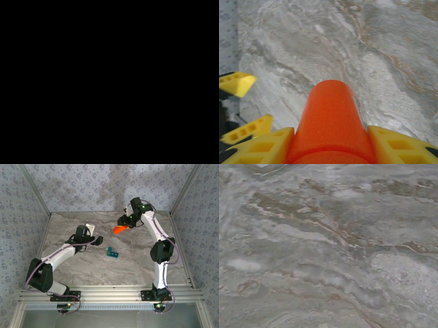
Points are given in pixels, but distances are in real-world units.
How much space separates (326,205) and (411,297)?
15.1 cm

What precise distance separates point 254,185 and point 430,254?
0.757ft

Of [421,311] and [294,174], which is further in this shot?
[294,174]

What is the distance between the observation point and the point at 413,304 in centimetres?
27.2

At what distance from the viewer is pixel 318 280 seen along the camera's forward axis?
27.2cm

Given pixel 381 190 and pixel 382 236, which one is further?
pixel 381 190

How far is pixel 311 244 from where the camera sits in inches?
11.59

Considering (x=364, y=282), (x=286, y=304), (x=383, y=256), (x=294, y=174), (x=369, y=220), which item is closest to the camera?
(x=286, y=304)

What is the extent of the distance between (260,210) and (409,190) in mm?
202

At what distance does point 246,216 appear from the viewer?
0.301 m

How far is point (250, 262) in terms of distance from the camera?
0.892 ft

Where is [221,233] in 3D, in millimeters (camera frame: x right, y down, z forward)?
(-115, -12, 285)

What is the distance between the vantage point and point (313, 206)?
323 millimetres

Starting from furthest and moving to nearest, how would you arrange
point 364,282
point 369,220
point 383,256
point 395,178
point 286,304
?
point 395,178, point 369,220, point 383,256, point 364,282, point 286,304

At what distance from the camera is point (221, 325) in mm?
235

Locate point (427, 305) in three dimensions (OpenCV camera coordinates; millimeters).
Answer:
(109, 66, 273)

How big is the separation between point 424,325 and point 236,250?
0.214 m

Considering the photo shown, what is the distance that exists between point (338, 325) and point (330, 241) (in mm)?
99

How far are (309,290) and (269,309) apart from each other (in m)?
0.044

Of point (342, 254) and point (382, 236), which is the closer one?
point (342, 254)

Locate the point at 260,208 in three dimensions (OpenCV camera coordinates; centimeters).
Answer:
(-7.9, -4.2, 31.0)

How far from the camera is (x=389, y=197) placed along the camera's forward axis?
1.146 ft

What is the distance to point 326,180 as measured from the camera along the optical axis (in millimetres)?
349
